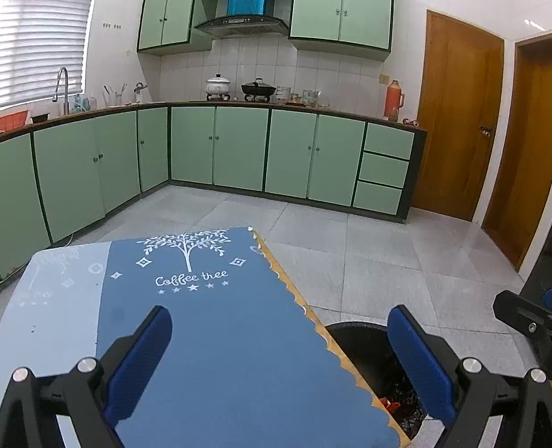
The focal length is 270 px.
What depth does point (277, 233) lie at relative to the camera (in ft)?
5.789

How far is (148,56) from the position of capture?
231.3cm

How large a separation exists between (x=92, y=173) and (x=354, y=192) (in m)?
1.933

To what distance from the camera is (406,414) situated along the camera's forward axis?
46.3 cm

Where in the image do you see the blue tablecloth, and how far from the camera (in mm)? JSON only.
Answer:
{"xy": [234, 366], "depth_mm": 313}

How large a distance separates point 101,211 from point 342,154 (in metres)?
1.821

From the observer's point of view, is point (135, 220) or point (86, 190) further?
point (135, 220)

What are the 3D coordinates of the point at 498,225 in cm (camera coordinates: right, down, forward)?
(227.2, -1.1, 211.8)

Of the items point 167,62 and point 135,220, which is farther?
point 167,62

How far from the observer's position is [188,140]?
2.278m

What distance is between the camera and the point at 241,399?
0.269 metres

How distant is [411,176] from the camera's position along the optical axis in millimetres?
1917

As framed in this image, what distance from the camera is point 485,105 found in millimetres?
1922

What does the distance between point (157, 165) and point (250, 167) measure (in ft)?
2.757

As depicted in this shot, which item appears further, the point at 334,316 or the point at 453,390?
the point at 334,316

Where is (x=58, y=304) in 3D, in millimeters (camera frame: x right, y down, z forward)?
(-376, 134, 346)

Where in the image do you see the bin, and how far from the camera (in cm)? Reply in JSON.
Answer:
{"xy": [361, 353], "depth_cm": 66.9}

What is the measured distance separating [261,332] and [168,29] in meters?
2.746

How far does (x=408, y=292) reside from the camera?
1.289 metres
